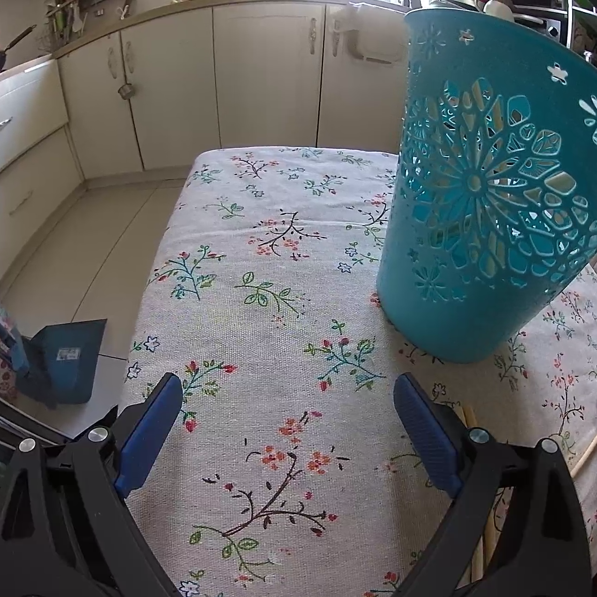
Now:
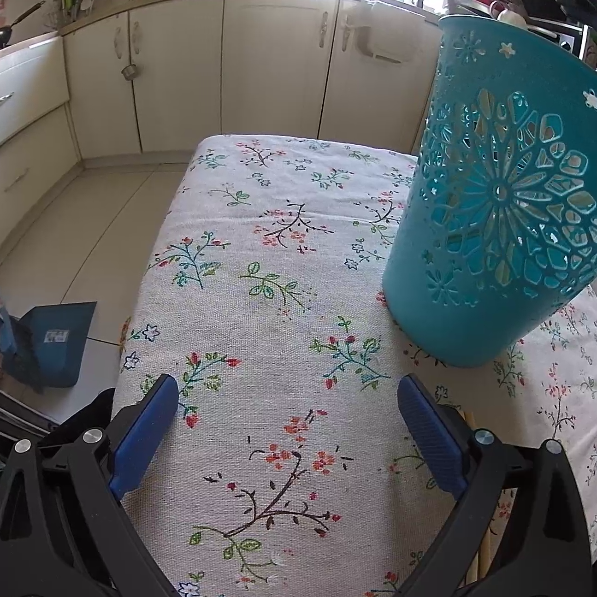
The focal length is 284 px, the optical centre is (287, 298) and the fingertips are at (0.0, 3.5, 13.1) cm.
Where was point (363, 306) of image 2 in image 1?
[356, 308]
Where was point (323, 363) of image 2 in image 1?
[317, 366]
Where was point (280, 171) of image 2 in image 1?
[274, 181]
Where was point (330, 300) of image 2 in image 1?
[323, 305]
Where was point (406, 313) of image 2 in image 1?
[399, 312]
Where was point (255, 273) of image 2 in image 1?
[250, 282]
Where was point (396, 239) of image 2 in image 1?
[385, 240]
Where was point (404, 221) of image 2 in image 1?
[391, 221]
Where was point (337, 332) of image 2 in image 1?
[331, 335]
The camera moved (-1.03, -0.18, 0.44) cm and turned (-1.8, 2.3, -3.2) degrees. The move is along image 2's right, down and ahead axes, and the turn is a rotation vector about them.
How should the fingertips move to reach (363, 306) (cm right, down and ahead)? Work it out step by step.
In image 1: (356, 308)
Lens distortion: small
Without the rotation = (356, 308) rotated by (1.8, -2.3, 3.2) degrees = (344, 303)
Parallax in x = 344 - 363 = -19 px
Pixels from centre = 344 - 287 = 57 px
Depth = (focal length · move right - pixels from centre · move ahead) / parallax = (284 · (-1.03) - 57 · 0.44) / (-19) = (-292.52 - 25.08) / (-19) = -317.6 / (-19) = 16.7 cm
Right of the camera = (x - centre x) · depth / focal length = (363 - 287) · 16.7 / 284 = 4.5 cm
Down from the camera = (y - centre y) · depth / focal length = (306 - 298) · 16.7 / 284 = 0.5 cm
Offset = (right, down, depth) - fingertips = (4.5, 0.5, 16.7) - (0.0, 3.5, 13.1) = (4.5, -3.0, 3.6) cm
Would closing now pinch that exact spot? no
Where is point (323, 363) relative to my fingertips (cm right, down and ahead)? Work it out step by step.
In image 1: (317, 366)
Lens distortion: small
Without the rotation = (317, 366) rotated by (1.8, -2.3, 3.2) degrees = (302, 358)
Parallax in x = 302 - 323 = -21 px
Pixels from centre = 302 - 287 = 15 px
Depth = (focal length · move right - pixels from centre · move ahead) / parallax = (284 · (-1.03) - 15 · 0.44) / (-21) = (-292.52 - 6.6) / (-21) = -299.12 / (-21) = 14.2 cm
Right of the camera ≈ 1.9 cm
Down from the camera ≈ 3.4 cm
Offset = (right, down, depth) - fingertips = (1.9, 3.4, 14.2) - (0.0, 3.5, 13.1) = (1.9, -0.1, 1.1) cm
Would closing now pinch that exact spot? maybe
